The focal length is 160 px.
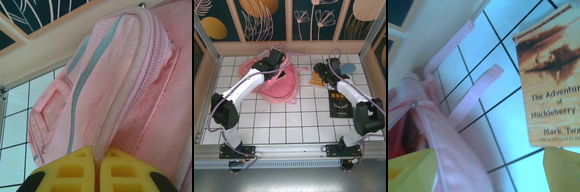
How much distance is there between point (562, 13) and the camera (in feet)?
0.649

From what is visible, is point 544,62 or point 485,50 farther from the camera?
point 485,50

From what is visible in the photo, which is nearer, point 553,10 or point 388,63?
point 553,10

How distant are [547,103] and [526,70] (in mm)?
60

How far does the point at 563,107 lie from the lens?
0.194m

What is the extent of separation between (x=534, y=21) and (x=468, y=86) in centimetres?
18.0

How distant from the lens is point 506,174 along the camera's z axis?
0.265 metres

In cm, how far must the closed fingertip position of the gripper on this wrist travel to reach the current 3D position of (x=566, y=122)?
13.7

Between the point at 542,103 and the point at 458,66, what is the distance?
0.761 feet

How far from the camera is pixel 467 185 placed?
0.749 ft

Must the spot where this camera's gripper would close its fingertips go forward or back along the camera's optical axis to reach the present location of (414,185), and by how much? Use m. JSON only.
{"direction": "back", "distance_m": 0.024}

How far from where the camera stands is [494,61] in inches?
12.05

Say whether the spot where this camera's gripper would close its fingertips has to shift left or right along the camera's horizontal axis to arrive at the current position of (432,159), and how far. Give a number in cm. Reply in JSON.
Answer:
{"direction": "left", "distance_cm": 3.2}

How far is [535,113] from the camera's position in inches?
8.64

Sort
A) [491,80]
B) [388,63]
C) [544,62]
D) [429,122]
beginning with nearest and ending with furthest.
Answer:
[544,62] → [429,122] → [491,80] → [388,63]

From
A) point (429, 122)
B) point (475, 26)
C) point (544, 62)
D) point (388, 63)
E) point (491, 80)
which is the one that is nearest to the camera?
point (544, 62)

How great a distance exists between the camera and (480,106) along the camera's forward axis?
1.048ft

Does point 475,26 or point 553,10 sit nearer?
point 553,10

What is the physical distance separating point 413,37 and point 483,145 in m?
0.296

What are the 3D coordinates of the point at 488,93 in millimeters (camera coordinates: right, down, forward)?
(8, -5, 309)

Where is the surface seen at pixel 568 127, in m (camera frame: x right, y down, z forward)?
(0.102, 0.038, 0.187)

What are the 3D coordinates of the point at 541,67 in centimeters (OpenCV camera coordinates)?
(8.0, -3.9, 21.9)

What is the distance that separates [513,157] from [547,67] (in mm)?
153

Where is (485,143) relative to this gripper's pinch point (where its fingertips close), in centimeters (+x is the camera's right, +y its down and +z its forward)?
(-0.1, 5.5, 20.9)

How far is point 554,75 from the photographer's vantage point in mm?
204

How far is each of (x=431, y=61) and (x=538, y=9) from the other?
0.304 meters

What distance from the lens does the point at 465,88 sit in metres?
0.355
